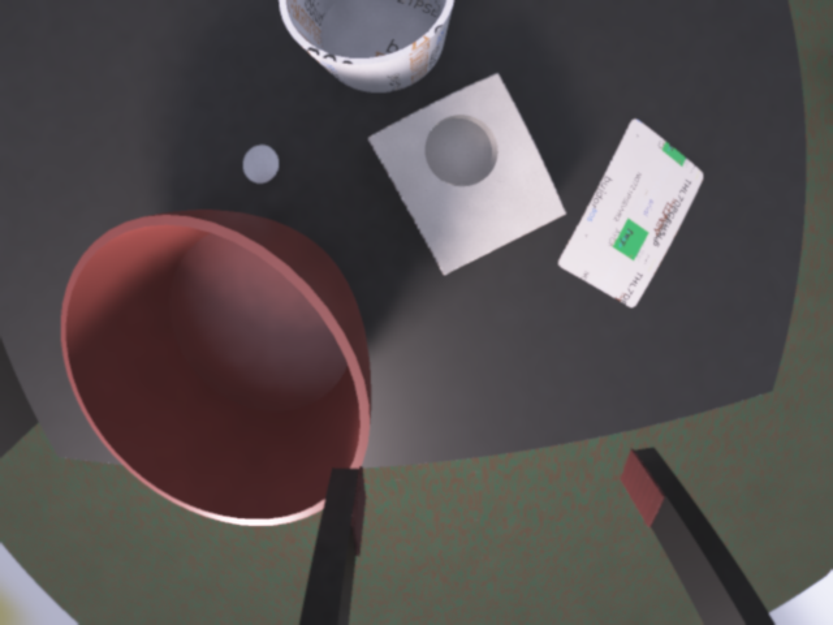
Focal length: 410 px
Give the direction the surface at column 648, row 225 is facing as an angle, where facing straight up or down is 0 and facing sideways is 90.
About 0 degrees
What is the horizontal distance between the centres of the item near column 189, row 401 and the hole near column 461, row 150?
About 13.3 cm
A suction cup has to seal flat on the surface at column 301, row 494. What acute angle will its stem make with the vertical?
About 86 degrees
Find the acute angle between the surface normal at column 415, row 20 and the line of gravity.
About 0 degrees
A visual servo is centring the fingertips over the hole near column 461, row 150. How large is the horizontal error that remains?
About 8.1 cm
